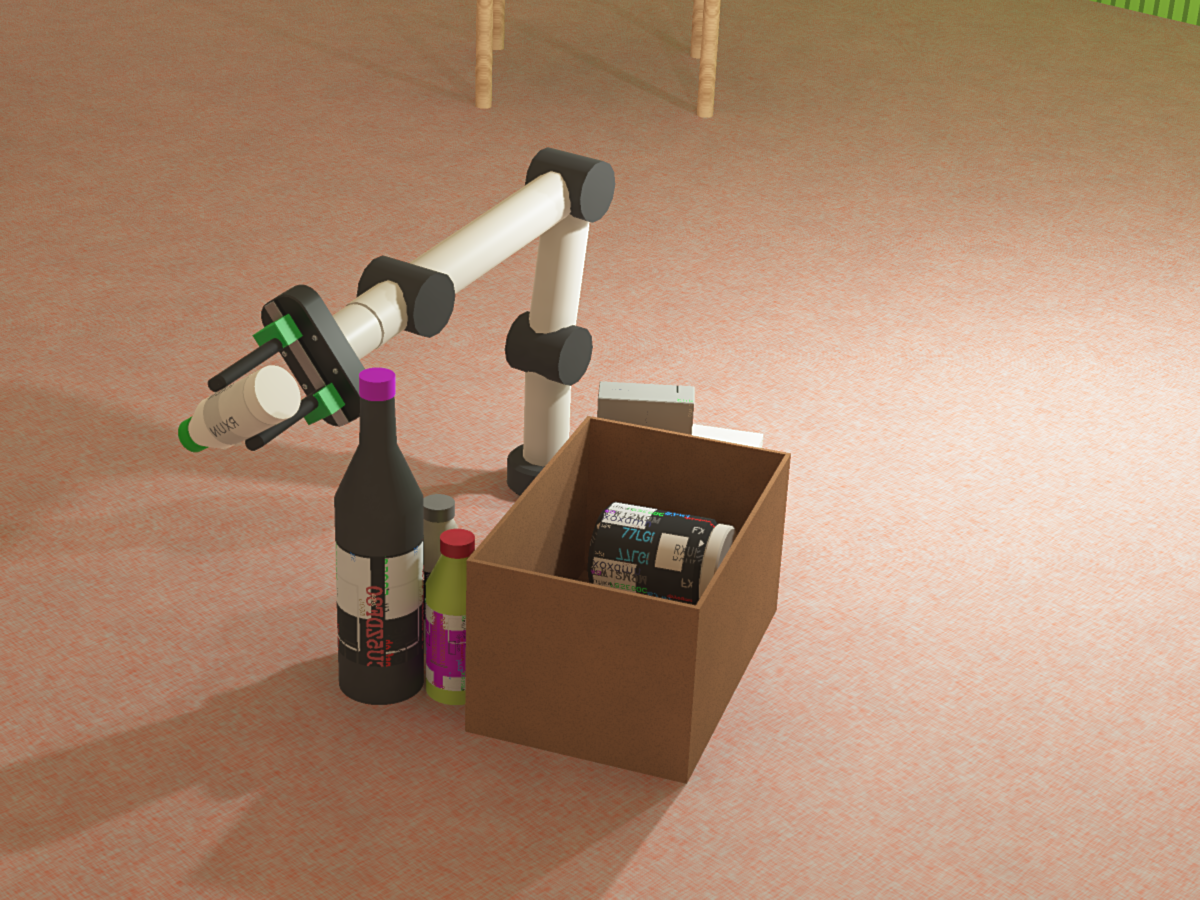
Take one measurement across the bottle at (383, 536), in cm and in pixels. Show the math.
Real span ~ 7.4 cm
Endpoints: (335, 536), (423, 536)
Apparent span = 423 - 335 = 88 px
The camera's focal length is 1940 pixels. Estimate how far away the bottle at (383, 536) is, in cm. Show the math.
Depth = focal length * real span / apparent span = 1940 * 7.4 / 88 = 163.1 cm
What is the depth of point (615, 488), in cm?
187.2
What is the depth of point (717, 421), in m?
2.246
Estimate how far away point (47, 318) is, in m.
2.439
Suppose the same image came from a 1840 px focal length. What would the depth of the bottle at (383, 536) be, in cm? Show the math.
Depth = focal length * real span / apparent span = 1840 * 7.4 / 88 = 154.7 cm
